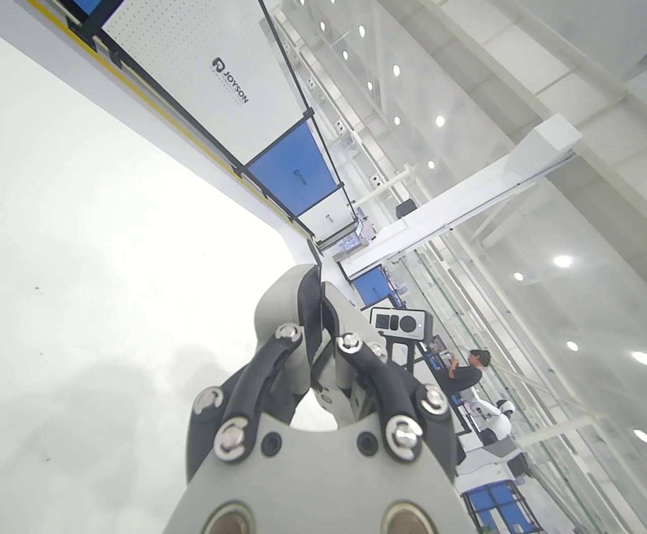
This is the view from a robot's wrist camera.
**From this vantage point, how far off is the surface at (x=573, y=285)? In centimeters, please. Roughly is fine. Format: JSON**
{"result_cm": 333}

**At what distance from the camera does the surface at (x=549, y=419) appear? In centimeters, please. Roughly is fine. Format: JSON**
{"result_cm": 432}

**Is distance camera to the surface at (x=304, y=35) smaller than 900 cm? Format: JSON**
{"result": true}

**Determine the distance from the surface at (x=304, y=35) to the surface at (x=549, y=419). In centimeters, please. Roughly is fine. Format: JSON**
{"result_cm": 982}

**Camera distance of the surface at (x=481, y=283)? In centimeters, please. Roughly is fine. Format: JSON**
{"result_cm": 492}

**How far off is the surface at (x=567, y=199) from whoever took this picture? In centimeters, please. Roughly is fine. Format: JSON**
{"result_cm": 285}

